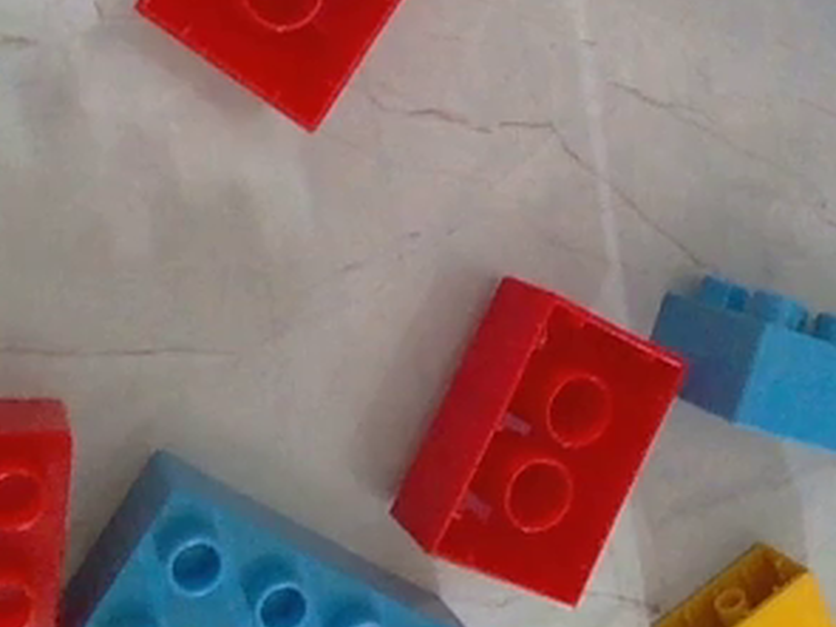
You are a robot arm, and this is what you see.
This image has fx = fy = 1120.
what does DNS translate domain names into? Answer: IP addresses
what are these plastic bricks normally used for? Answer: building toy structures
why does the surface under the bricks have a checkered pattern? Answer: it doesn't, it's pale with thin crack-like lines
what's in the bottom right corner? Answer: a yellow toy brick
Give me the width of the red brick at pixel (537, 438), please. Spell it out. Answer: thirty-six millimetres
